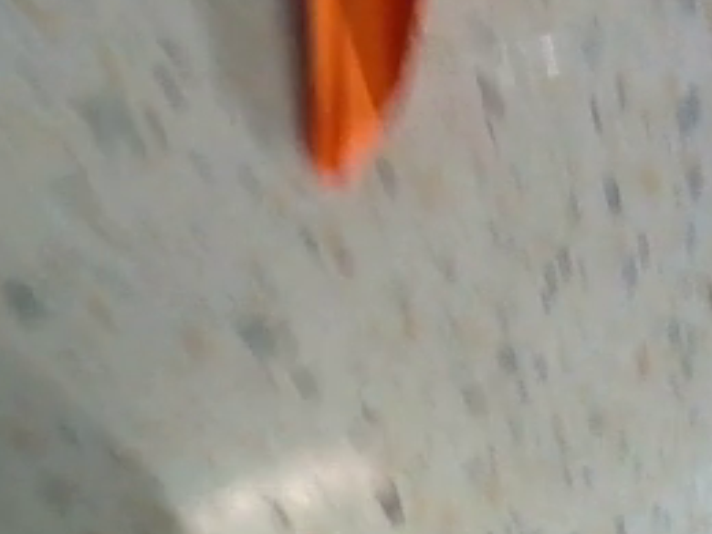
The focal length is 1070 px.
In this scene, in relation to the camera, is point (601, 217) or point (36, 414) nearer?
point (36, 414)

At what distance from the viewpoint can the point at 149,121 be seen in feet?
0.315

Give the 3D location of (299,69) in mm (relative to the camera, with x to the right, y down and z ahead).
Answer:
(-6, -19, 105)

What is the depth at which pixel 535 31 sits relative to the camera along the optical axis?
0.402ft

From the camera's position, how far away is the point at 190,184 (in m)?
0.099

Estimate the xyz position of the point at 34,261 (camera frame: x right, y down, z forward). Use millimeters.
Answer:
(-28, 0, 90)

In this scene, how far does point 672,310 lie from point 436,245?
0.039m

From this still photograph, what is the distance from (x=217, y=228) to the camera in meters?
0.100

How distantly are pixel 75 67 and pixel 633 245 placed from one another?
74mm

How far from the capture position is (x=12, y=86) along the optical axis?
0.089m

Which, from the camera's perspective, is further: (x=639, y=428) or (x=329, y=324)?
(x=639, y=428)

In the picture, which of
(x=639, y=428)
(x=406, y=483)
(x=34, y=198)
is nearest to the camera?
(x=34, y=198)

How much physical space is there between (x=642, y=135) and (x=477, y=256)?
3.0cm

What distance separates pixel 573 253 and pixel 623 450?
0.085ft

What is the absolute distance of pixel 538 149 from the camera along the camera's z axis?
12.4 cm

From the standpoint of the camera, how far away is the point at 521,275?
0.123 meters

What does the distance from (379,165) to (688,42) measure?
52 mm

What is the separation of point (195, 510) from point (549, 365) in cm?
4.7

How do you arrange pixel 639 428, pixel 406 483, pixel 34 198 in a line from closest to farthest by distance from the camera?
1. pixel 34 198
2. pixel 406 483
3. pixel 639 428

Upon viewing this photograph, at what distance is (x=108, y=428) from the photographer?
3.73 inches

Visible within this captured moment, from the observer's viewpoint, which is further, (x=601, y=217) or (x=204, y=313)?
(x=601, y=217)

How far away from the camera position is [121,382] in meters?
0.096

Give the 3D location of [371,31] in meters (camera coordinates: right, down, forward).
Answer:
(0.001, -0.023, 0.105)
